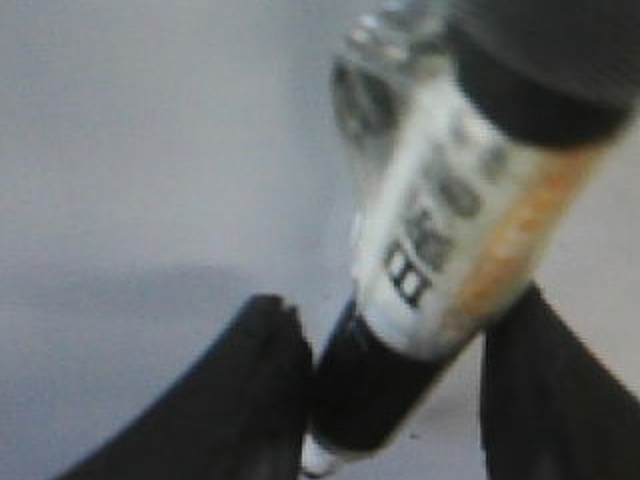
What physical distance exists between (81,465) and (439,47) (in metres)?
0.05

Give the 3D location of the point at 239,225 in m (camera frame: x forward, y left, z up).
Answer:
(0.137, 0.011, 0.002)

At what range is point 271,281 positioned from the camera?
145mm

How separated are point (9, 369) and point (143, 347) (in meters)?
0.02

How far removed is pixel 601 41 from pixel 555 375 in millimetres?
34

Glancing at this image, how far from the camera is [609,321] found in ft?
0.48

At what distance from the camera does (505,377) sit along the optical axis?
0.368ft

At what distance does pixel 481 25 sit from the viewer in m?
0.08

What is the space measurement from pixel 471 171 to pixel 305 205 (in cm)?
4.6

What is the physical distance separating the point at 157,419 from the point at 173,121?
0.148 ft

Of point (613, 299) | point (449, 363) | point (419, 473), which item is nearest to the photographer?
point (449, 363)

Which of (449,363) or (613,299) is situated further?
(613,299)

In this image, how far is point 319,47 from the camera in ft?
0.37

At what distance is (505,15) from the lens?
8.3 cm

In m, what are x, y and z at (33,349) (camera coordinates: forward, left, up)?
(0.164, 0.045, -0.017)

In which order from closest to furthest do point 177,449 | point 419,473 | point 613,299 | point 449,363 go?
point 177,449
point 449,363
point 613,299
point 419,473

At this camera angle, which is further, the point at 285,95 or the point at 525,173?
the point at 285,95

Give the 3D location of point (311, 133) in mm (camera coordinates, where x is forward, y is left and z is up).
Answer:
(122, 1, 13)

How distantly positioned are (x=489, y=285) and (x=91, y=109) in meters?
0.05

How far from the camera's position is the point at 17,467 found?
194mm

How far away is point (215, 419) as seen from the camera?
0.09m

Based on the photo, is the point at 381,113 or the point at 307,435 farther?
the point at 307,435

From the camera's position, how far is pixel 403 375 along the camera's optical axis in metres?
0.12
